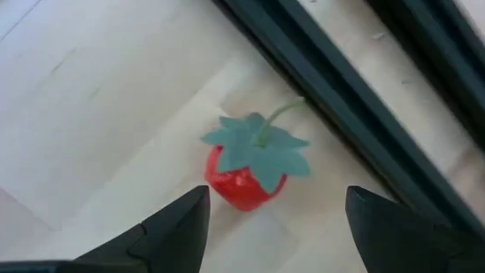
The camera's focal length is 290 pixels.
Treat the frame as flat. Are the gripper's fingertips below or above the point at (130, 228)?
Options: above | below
above
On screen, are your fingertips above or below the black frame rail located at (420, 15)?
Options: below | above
below
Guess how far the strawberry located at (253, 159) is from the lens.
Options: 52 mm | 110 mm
110 mm
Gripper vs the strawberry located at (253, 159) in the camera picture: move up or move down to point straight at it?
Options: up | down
up
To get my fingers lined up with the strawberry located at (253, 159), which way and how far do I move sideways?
Left: 13 mm.
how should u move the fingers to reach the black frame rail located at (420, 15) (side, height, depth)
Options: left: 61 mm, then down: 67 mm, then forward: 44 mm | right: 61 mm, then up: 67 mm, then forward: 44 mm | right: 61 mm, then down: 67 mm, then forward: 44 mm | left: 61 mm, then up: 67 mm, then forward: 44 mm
right: 61 mm, then up: 67 mm, then forward: 44 mm
